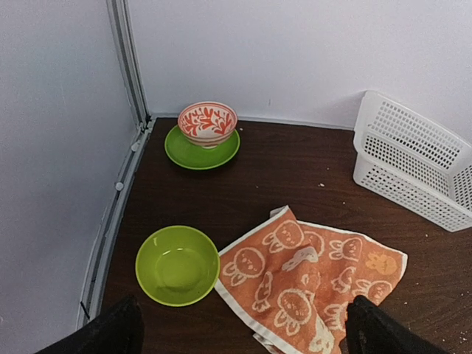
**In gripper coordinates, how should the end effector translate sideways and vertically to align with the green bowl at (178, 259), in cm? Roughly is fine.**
In the gripper frame, pointing the fingers straight at the green bowl at (178, 259) calls for a shift of 10 cm to the left and 16 cm down.

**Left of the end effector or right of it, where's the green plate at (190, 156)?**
Should be left.

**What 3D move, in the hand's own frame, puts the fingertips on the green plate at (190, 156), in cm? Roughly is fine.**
Move the gripper 11 cm to the left, 6 cm down and 40 cm forward.

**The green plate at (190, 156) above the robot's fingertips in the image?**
Yes.

